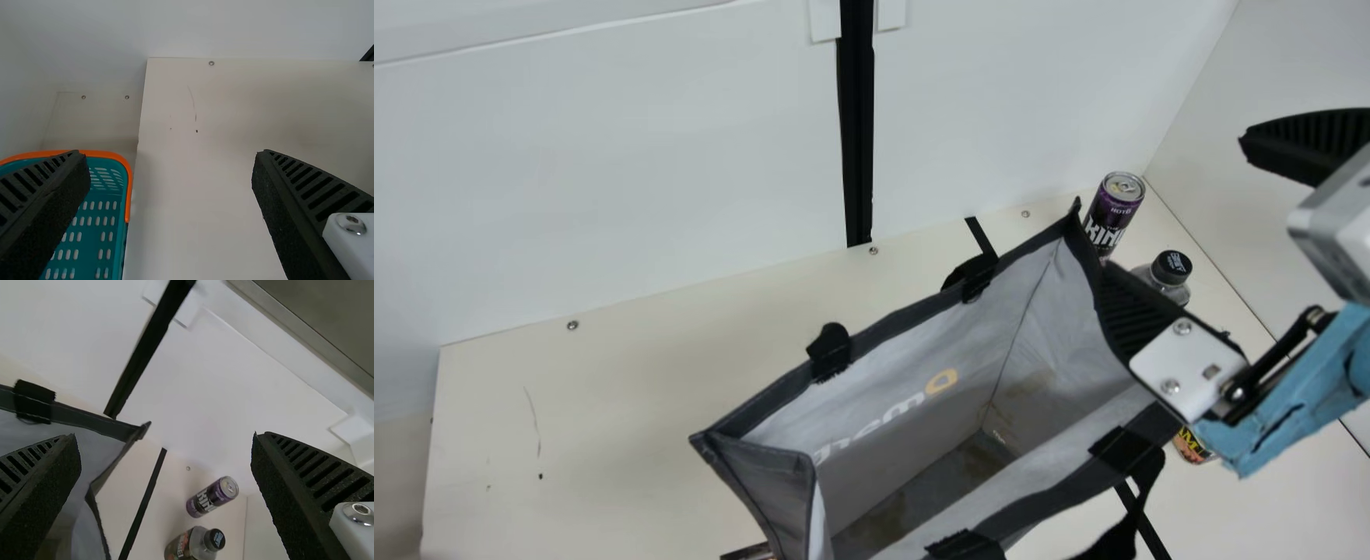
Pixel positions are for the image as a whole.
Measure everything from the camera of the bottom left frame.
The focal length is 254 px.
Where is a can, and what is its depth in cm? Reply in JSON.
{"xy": [211, 497], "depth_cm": 59.7}
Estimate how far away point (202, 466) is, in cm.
76.7
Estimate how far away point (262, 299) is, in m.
0.57
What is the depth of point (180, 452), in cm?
74.3
